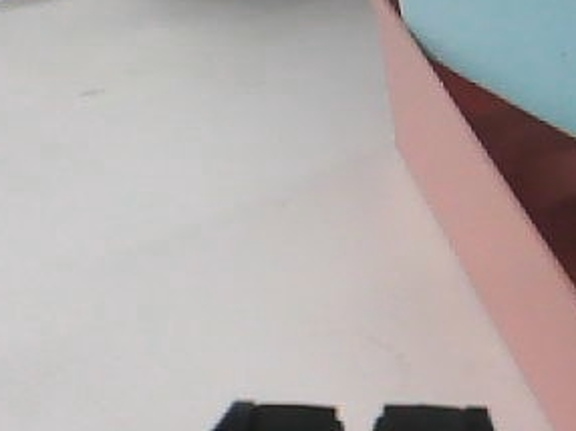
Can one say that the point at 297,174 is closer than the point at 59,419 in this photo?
No

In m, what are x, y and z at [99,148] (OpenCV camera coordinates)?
(-0.102, -0.036, 0.547)

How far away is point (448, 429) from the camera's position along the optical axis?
0.337 feet

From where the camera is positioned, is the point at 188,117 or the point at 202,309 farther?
the point at 188,117

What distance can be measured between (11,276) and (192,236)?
0.087 m

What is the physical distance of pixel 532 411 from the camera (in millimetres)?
395

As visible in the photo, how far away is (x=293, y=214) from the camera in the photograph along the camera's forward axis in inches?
19.51

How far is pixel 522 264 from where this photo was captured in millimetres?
356

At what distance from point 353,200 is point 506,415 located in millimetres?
151

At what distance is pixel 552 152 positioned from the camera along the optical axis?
19.81 inches

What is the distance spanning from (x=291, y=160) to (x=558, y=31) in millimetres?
225

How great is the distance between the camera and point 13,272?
0.484m

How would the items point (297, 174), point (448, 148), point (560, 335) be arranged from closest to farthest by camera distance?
point (560, 335) < point (448, 148) < point (297, 174)

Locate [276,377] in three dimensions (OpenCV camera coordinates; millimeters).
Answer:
(-5, 70, 424)

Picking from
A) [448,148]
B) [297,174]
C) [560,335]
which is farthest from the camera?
[297,174]

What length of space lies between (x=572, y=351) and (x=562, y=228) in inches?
5.80

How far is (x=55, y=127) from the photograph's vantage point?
1.845 feet

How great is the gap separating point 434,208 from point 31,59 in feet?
0.907

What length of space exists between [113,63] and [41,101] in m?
0.051

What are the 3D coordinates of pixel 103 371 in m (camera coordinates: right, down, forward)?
(-0.080, 0.068, 0.435)

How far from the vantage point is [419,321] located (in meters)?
0.438

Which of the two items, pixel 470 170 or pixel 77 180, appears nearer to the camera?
pixel 470 170

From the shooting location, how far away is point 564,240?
0.459 meters
